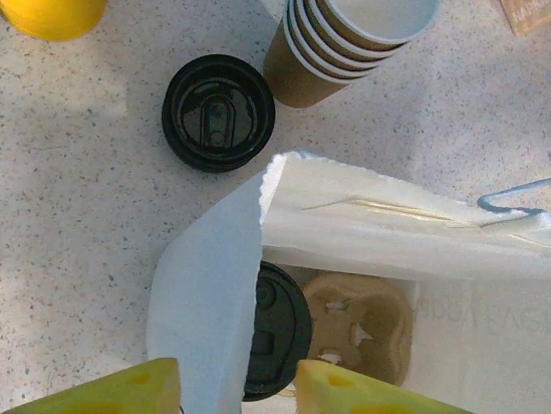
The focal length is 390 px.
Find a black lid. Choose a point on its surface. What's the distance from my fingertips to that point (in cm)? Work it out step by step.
Where the fingertips would meet: pixel (237, 380), depth: about 9.3 cm
Black lid: pixel (219, 114), depth: about 32.9 cm
Ahead = object depth - fingertip depth = 32.9 - 9.3 = 23.6 cm
Right of the fingertips: about -1.2 cm
Down from the fingertips: about -13.7 cm
Distance = sqrt(ahead^2 + right^2 + down^2) = sqrt(23.6^2 + (-1.2)^2 + (-13.7)^2) = 27.3 cm
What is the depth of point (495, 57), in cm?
44.3
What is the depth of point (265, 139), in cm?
32.5
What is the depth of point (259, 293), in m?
0.246
